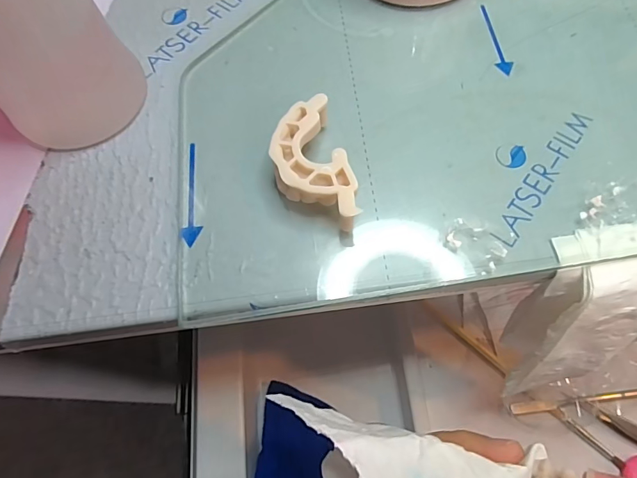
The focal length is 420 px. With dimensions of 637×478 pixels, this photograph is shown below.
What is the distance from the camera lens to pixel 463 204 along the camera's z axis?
171 mm

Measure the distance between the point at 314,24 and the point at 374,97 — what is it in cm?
5.7

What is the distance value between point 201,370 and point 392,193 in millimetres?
189

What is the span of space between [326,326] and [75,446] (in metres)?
0.906

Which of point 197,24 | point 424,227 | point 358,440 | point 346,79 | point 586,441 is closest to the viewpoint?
point 358,440

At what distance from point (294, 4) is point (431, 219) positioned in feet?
0.460

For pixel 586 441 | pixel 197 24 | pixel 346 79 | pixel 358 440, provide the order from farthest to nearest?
pixel 586 441 → pixel 197 24 → pixel 346 79 → pixel 358 440

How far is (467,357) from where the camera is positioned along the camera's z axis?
315mm

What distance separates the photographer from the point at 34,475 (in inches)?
37.92

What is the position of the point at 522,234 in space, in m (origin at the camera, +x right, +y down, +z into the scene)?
(0.082, -0.002, 0.165)

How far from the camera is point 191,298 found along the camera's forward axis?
0.541 feet

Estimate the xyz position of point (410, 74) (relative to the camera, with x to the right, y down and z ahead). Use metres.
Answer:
(0.044, -0.079, 0.198)

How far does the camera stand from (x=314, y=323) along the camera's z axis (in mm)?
318

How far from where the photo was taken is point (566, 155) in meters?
0.176

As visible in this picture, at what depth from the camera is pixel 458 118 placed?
18.7 cm

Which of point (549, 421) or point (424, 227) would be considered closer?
point (424, 227)

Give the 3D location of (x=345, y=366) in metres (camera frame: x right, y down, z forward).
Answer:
(0.021, 0.094, 0.318)

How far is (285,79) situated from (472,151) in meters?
0.095

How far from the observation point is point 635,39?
0.200 m

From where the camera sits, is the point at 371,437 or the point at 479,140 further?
the point at 479,140

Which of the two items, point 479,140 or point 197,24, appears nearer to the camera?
point 479,140

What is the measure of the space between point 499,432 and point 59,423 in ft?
3.269

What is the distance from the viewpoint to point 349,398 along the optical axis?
0.313m
